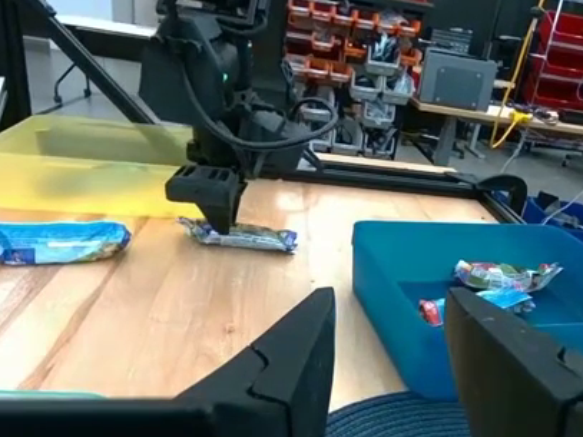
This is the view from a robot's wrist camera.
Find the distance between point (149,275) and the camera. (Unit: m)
0.461 m
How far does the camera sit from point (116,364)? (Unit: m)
0.347 m
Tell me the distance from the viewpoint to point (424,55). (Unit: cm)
214.0 cm
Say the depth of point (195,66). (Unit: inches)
13.4 in
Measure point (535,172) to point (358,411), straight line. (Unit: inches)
145.2 in
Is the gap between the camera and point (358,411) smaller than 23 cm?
No
